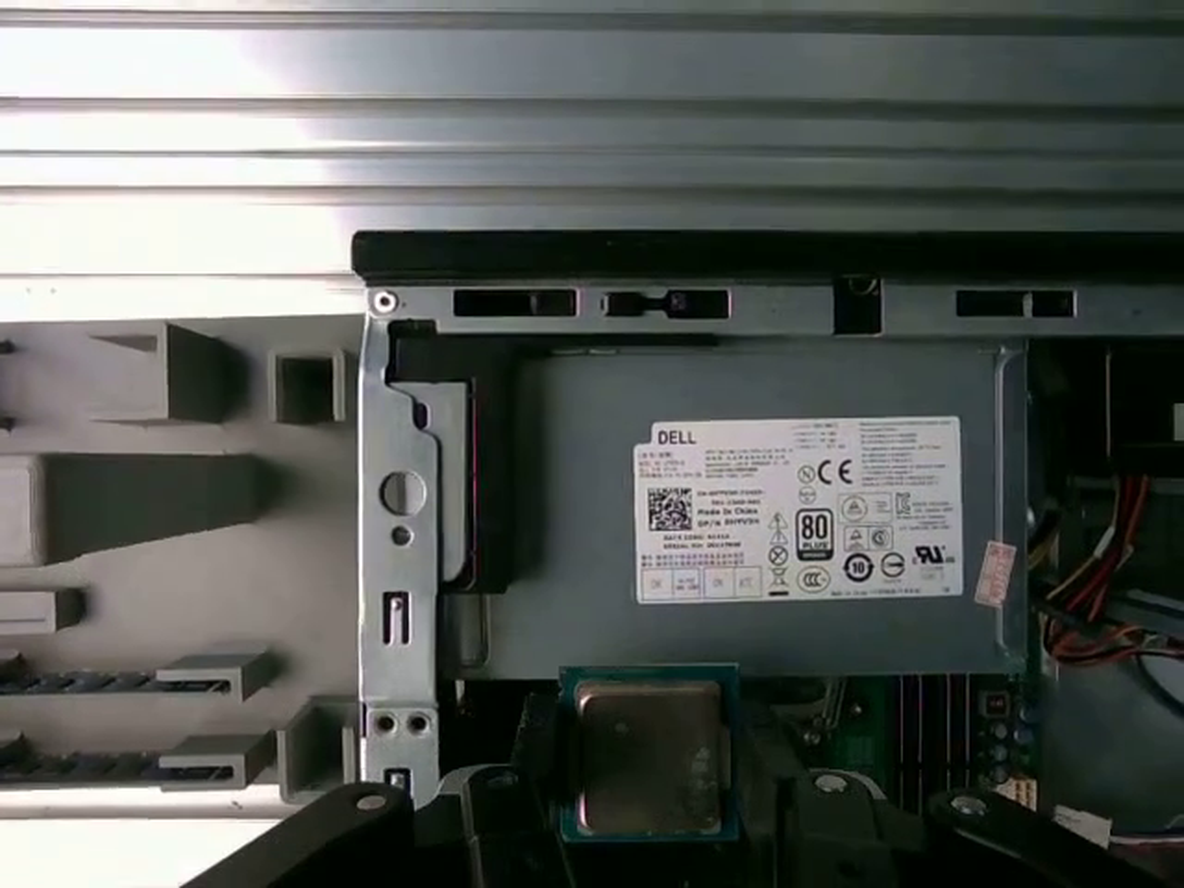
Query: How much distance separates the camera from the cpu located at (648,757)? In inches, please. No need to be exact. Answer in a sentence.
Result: The cpu located at (648,757) lies at roughly 6 in from the camera.
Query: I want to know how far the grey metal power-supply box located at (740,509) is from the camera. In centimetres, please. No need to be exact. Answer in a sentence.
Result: The distance between the lens and the grey metal power-supply box located at (740,509) is 17 cm.
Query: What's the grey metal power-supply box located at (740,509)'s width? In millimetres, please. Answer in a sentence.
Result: The physical width of the grey metal power-supply box located at (740,509) comes out to 78 mm.
